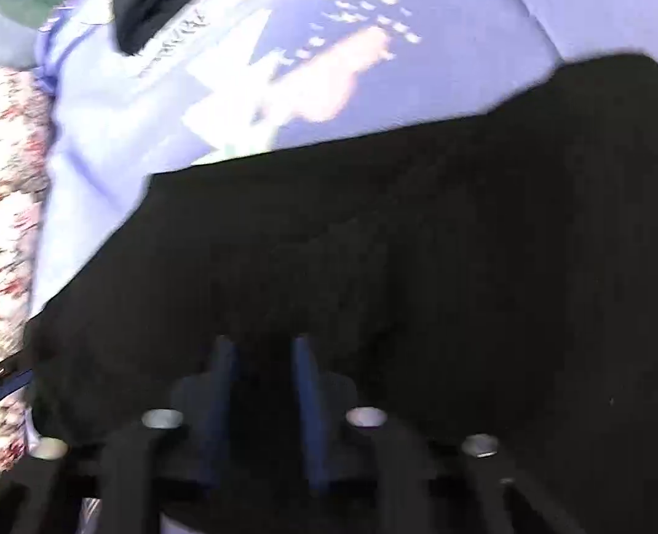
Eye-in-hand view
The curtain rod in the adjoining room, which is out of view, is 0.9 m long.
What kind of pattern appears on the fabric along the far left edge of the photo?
It bears a busy, floral-looking pattern in red, pink and pale tones.
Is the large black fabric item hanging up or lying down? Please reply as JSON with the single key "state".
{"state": "lying down"}
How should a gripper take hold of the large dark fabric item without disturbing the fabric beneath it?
It should pinch a raised fold or a free edge of the dark fabric lightly and lift it slowly, so that the layer below is not caught.
The spot at pixel (239, 177) vs the spot near (454, 249): how much deeper into the scene is the first?
7.0 centimetres
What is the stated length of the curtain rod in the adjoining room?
0.9 m
